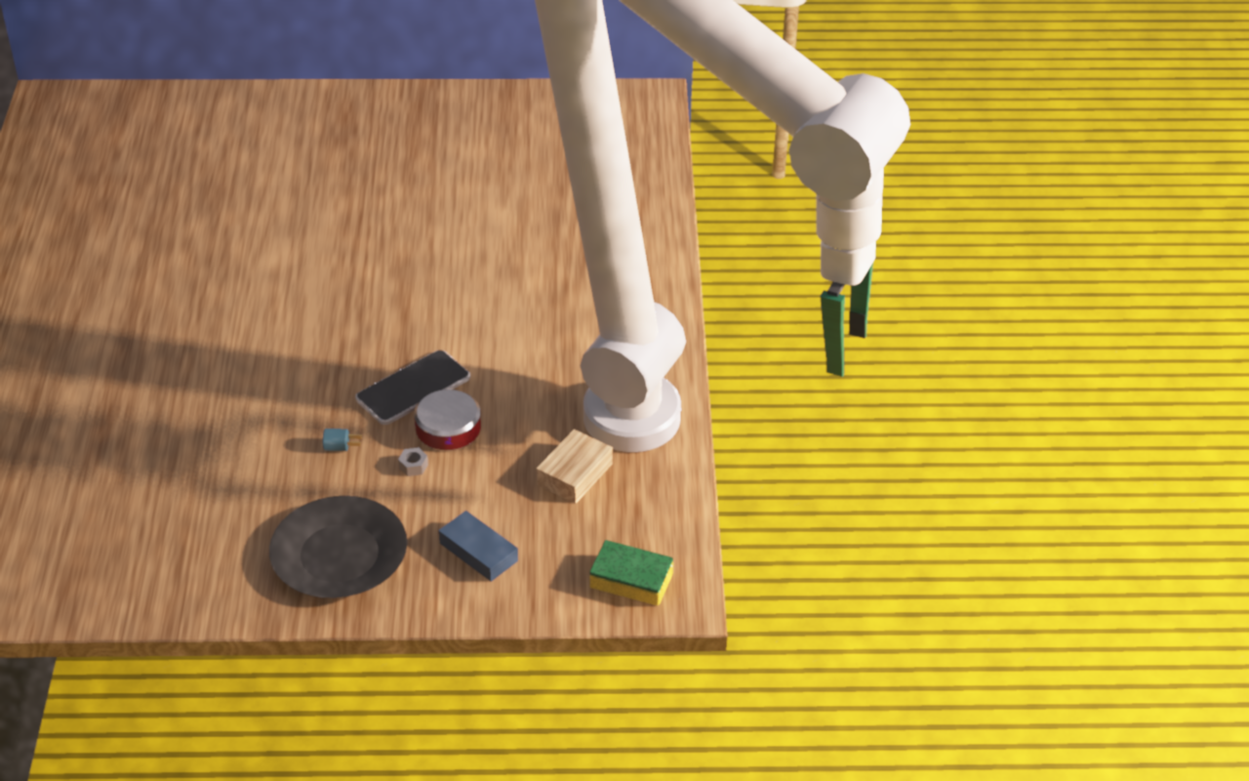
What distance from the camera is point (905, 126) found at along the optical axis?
7.139 feet

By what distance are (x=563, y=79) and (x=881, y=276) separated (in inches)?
76.78

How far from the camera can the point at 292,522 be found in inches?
97.43

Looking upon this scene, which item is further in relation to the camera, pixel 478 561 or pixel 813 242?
pixel 813 242

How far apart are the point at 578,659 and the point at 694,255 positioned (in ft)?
2.769

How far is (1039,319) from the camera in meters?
4.035

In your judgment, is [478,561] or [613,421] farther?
[613,421]

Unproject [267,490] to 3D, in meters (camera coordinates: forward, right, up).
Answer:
(2.534, -0.448, -0.126)

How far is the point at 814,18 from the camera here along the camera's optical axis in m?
4.814

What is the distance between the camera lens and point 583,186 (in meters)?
2.361

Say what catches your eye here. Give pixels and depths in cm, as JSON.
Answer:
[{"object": "can", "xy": [447, 420], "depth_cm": 257.9}, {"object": "plate", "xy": [338, 546], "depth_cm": 246.2}]

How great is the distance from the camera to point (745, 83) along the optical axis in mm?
2145

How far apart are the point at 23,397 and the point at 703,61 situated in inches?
41.88

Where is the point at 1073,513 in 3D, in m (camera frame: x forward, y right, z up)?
(3.650, 0.812, -0.223)

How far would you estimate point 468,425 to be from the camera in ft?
8.445

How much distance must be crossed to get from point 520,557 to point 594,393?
0.239 metres

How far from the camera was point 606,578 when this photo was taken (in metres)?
2.400
